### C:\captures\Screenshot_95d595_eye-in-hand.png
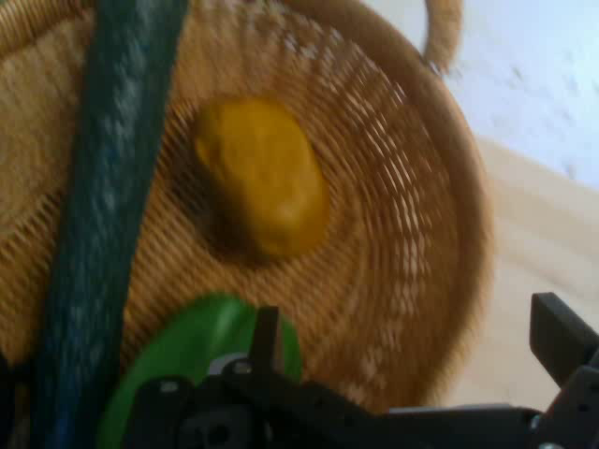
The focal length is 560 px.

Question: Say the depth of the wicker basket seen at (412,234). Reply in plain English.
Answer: The image puts the wicker basket seen at (412,234) at a depth of 305mm.

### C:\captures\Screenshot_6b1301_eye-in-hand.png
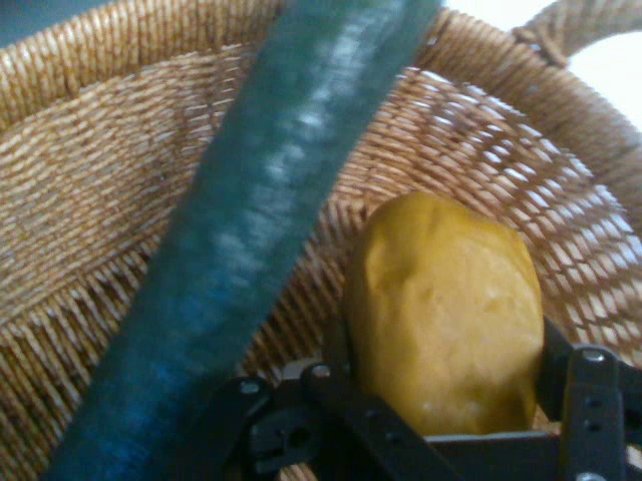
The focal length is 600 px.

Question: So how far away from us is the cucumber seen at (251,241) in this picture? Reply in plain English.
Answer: The estimated depth of the cucumber seen at (251,241) from the camera is 151mm.

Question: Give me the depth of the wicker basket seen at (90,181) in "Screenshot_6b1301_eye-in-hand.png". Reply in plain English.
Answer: The distance from the camera to the wicker basket seen at (90,181) in "Screenshot_6b1301_eye-in-hand.png" is 207mm.

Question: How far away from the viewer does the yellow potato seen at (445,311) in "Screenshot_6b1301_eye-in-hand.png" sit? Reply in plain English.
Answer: The yellow potato seen at (445,311) in "Screenshot_6b1301_eye-in-hand.png" sits 148mm from the camera.

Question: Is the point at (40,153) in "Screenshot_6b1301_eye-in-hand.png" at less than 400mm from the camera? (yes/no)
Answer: Yes

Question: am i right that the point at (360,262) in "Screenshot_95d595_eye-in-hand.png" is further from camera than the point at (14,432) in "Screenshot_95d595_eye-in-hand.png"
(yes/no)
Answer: Yes

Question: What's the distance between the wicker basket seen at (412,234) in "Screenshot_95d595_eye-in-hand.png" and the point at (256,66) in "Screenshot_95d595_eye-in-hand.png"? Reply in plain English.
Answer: The vector from the wicker basket seen at (412,234) in "Screenshot_95d595_eye-in-hand.png" to the point at (256,66) in "Screenshot_95d595_eye-in-hand.png" has a length of 132mm.

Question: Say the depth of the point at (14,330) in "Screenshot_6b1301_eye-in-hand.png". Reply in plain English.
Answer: The distance between the lens and the point at (14,330) in "Screenshot_6b1301_eye-in-hand.png" is 207mm.

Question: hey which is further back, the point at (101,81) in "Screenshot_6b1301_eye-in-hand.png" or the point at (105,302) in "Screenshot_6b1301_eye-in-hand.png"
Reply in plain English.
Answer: Checking the point at (101,81) in "Screenshot_6b1301_eye-in-hand.png" against the point at (105,302) in "Screenshot_6b1301_eye-in-hand.png", the farther from the camera turns out to be the point at (105,302) in "Screenshot_6b1301_eye-in-hand.png".

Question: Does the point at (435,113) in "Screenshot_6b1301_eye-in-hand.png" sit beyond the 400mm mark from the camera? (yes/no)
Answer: No

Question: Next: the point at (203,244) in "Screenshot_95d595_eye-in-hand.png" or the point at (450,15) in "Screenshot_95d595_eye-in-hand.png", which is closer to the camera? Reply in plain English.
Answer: Between the point at (203,244) in "Screenshot_95d595_eye-in-hand.png" and the point at (450,15) in "Screenshot_95d595_eye-in-hand.png", the lens is nearest to the point at (450,15) in "Screenshot_95d595_eye-in-hand.png".

